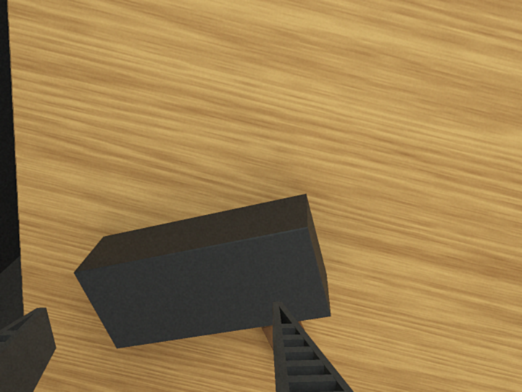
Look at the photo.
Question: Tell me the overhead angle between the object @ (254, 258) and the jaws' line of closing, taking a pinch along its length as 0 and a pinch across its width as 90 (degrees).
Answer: 15

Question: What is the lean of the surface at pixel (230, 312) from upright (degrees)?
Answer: 90

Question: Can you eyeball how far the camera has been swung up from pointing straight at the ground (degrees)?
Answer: 26

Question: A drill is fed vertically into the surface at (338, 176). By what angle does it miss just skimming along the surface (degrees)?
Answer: 90

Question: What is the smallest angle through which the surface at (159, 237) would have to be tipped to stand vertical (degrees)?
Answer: 0

